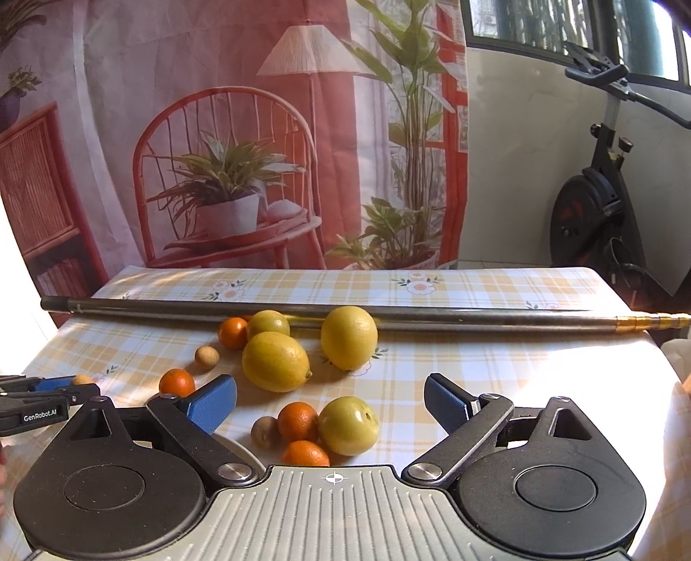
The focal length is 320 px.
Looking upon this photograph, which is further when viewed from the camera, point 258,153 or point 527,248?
point 527,248

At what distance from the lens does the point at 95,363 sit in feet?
1.129

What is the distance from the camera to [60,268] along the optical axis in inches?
20.86

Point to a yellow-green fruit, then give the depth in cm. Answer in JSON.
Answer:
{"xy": [349, 426], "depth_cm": 21.8}

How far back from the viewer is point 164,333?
0.389 metres

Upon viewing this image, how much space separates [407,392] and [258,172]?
0.561 metres

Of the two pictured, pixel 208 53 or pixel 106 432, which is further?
pixel 208 53

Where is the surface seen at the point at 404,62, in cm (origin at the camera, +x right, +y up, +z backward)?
(18.3, 60.0, -62.9)

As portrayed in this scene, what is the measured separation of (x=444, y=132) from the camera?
775 mm

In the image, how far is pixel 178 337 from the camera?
0.379 m

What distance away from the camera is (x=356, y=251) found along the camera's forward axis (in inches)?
34.31

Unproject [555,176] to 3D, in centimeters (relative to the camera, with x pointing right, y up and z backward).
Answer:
(96.4, 54.0, -106.3)

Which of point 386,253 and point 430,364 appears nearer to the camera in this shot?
point 430,364

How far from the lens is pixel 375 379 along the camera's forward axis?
30.2cm

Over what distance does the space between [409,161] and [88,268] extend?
83.3 centimetres

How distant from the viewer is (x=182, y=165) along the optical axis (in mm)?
568

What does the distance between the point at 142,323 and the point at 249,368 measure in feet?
0.793

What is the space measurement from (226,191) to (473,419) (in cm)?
67.4
